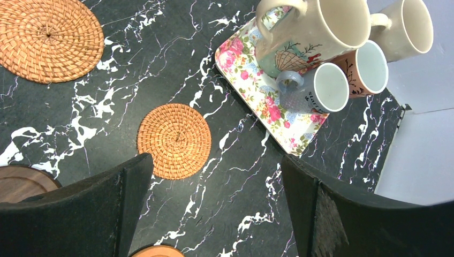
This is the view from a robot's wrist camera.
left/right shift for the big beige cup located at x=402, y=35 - right: 0.263 meters
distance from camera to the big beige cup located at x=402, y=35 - 0.330 meters
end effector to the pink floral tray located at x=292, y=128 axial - 0.173 meters
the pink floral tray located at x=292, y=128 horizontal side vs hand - right
